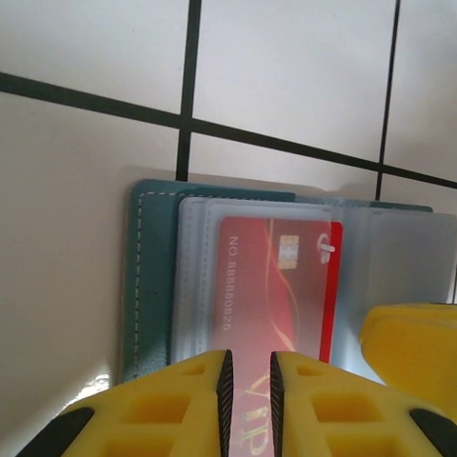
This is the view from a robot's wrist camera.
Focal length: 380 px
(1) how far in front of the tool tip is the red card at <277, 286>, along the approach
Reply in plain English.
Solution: Looking down the gripper's axis, the fingertips are behind the red card at <277, 286> by 2.9 centimetres.
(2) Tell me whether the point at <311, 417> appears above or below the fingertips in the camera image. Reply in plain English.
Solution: In the camera image, the point at <311, 417> is below the fingertips.
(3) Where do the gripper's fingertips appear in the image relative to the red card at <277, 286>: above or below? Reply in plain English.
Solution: The gripper's fingertips appear below the red card at <277, 286> in the image.
